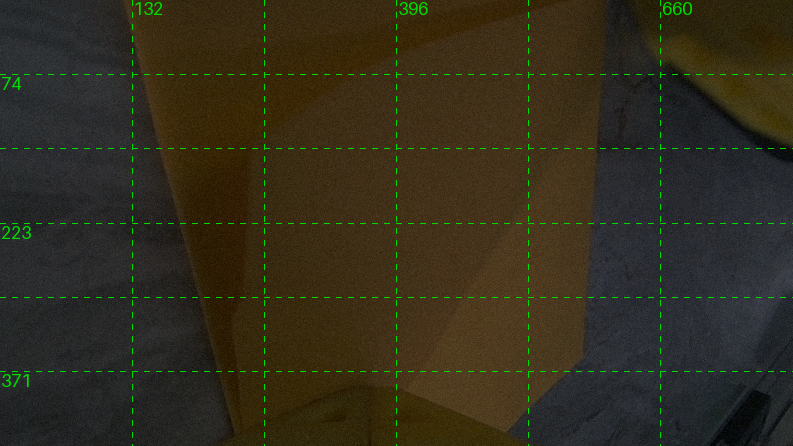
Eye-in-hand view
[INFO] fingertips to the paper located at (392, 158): Right by 4 mm; up by 44 mm; forward by 8 mm.
